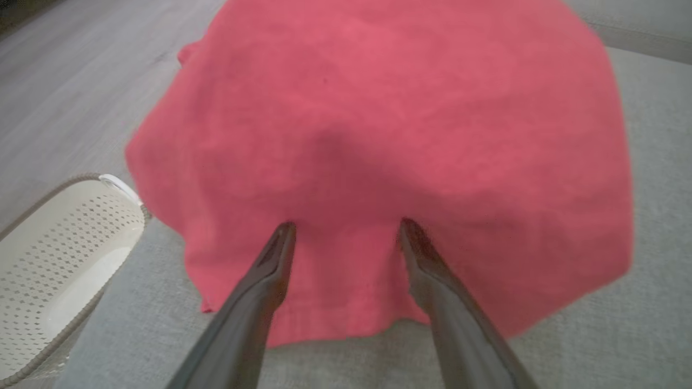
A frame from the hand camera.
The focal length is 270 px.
- depth check: pixel x=641, y=183 beyond pixel x=298, y=210? Write 1 for yes and 0 for no.
- 1
- Camera distance of pixel x=147, y=335 in millimetres?
- Approximately 128 millimetres.
- From pixel x=298, y=210, how far is pixel x=634, y=119 in millimetres?
- Approximately 232 millimetres.
- Judging from the image, how far is pixel x=641, y=183 from pixel x=134, y=88 in millimetres?
- Approximately 1124 millimetres.
- Estimate the camera's range to pixel x=403, y=312. [millimetres]
- Approximately 114 millimetres.
- What depth would a depth sensor at the camera report for pixel x=584, y=330 in millimetres?
- Approximately 111 millimetres.
